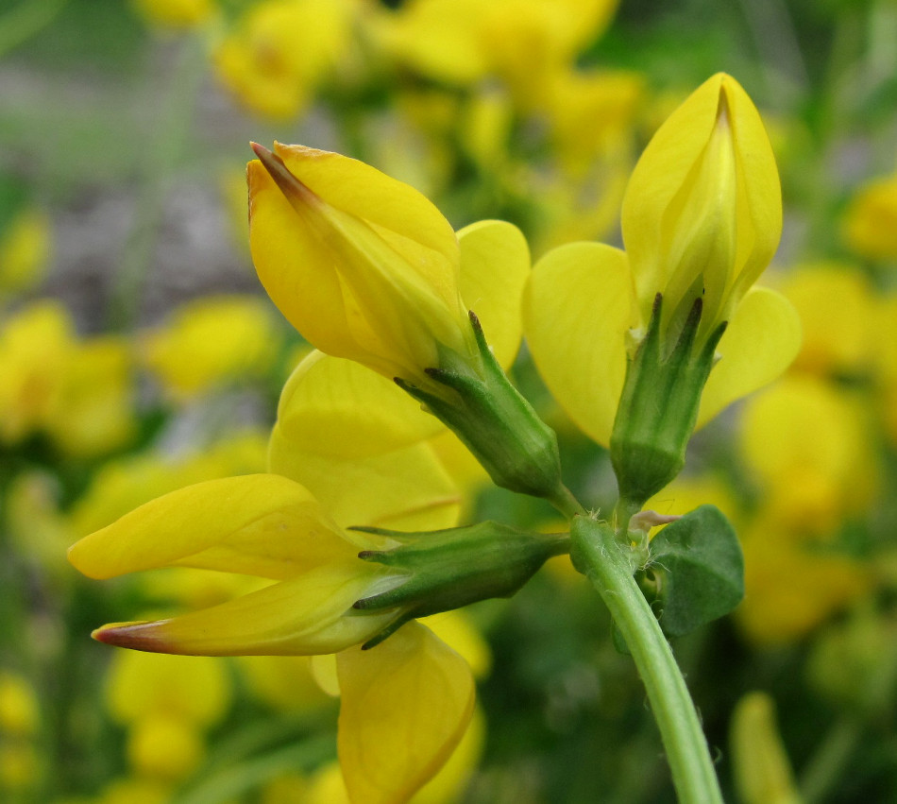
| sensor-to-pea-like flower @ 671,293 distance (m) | 0.046 |
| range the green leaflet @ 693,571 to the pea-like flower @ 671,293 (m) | 0.008 |
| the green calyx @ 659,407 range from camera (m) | 0.044 |
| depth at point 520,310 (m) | 0.047 |
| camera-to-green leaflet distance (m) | 0.044 |
